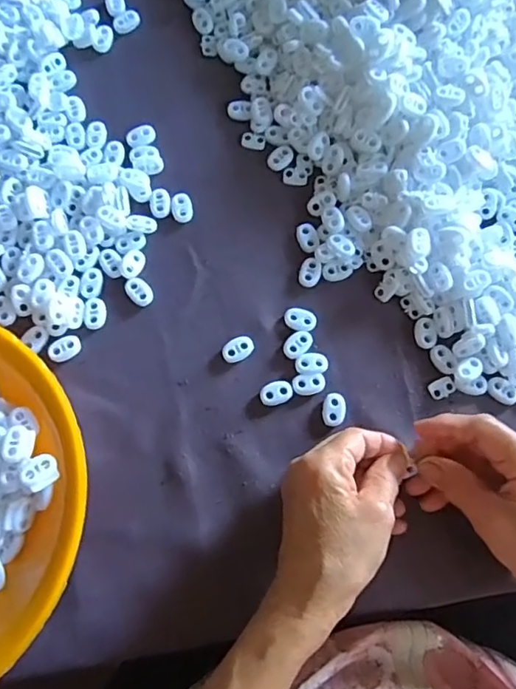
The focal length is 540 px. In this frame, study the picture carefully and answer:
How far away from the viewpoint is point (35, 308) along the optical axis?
0.38 m

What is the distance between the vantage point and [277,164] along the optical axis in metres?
0.42

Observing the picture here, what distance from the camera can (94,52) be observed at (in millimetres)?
442

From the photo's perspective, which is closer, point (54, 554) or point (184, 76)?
point (54, 554)

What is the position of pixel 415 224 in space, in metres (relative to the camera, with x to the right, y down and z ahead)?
(0.113, -0.087, 0.391)

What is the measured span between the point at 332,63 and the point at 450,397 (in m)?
0.26

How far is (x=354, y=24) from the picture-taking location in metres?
0.40

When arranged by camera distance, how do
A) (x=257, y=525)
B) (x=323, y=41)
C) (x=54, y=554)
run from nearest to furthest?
(x=54, y=554), (x=257, y=525), (x=323, y=41)

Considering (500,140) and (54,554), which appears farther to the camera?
(500,140)

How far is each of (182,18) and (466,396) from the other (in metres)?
0.38

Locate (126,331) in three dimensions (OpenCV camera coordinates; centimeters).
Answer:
(-9.4, -0.9, 39.0)

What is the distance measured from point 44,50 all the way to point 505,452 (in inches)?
17.62

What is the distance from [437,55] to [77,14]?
0.29 metres

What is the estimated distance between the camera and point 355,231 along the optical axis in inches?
15.86

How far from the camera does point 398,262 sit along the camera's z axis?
15.62 inches

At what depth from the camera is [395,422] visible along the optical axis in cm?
37.8

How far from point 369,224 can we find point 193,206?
133 millimetres

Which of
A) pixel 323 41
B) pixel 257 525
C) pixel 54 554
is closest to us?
pixel 54 554

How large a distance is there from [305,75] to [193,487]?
31.6cm

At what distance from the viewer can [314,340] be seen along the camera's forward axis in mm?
390

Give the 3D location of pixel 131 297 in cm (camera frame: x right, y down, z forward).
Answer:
(-9.1, -3.4, 39.2)

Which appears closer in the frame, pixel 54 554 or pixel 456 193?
pixel 54 554

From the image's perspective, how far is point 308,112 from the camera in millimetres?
411
